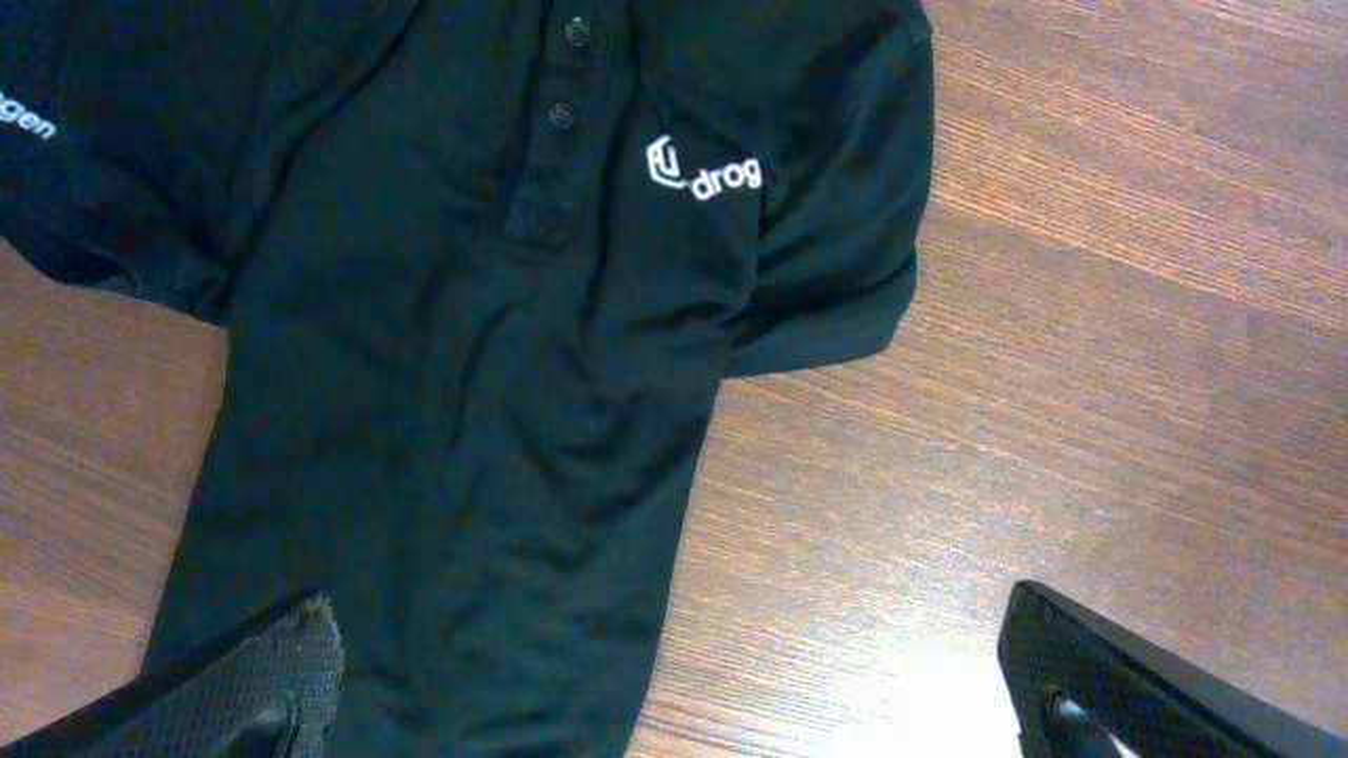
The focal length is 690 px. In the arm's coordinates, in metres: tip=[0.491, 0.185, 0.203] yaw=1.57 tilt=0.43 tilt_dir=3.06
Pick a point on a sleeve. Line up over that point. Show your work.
Sleeve: at (822, 314)
Where the gripper would land: (653, 445)
Error right in the picture ~ 0.071 m
Error up in the picture ~ 0.058 m
Picture right, in the arm's axes = (cos(yaw), sin(yaw)) = (cos(1.57), sin(1.57)) = (0.001, 1.000)
Picture up, in the arm's axes = (-sin(yaw), cos(yaw)) = (-1.000, 0.001)
Move = error right * picture right + error up * picture up = 0.071 * (0.001, 1.000) + 0.058 * (-1.000, 0.001) = (-0.058, 0.071) m
Goal = tip + move = (0.491, 0.185) + (-0.058, 0.071) = (0.433, 0.256) m
Length of the move = sqrt((-0.058)**2 + 0.071**2) = 0.092 m
Already lined up (within 0.02 m)? 0.092 >= 0.02, so no
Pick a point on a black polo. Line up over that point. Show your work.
Black polo: at (527, 211)
Where the gripper would land: (653, 445)
Error right in the picture ~ -0.052 m
Error up in the picture ~ 0.097 m
Picture right, in the arm's axes = (cos(yaw), sin(yaw)) = (cos(1.57), sin(1.57)) = (0.001, 1.000)
Picture up, in the arm's axes = (-sin(yaw), cos(yaw)) = (-1.000, 0.001)
Move = error right * picture right + error up * picture up = -0.052 * (0.001, 1.000) + 0.097 * (-1.000, 0.001) = (-0.097, -0.052) m
Goal = tip + move = (0.491, 0.185) + (-0.097, -0.052) = (0.394, 0.133) m
Length of the move = sqrt((-0.097)**2 + (-0.052)**2) = 0.110 m
Already lined up (within 0.02 m)? 0.110 >= 0.02, so no
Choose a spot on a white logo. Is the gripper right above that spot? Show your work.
White logo: at (742, 175)
Where the gripper would land: (653, 445)
Error right in the picture ~ 0.035 m
Error up in the picture ~ 0.114 m
Picture right, in the arm's axes = (cos(yaw), sin(yaw)) = (cos(1.57), sin(1.57)) = (0.001, 1.000)
Picture up, in the arm's axes = (-sin(yaw), cos(yaw)) = (-1.000, 0.001)
Move = error right * picture right + error up * picture up = 0.035 * (0.001, 1.000) + 0.114 * (-1.000, 0.001) = (-0.114, 0.035) m
Goal = tip + move = (0.491, 0.185) + (-0.114, 0.035) = (0.377, 0.220) m
Length of the move = sqrt((-0.114)**2 + 0.035**2) = 0.119 m
Lined up (within 0.02 m)? 0.119 >= 0.02, so no
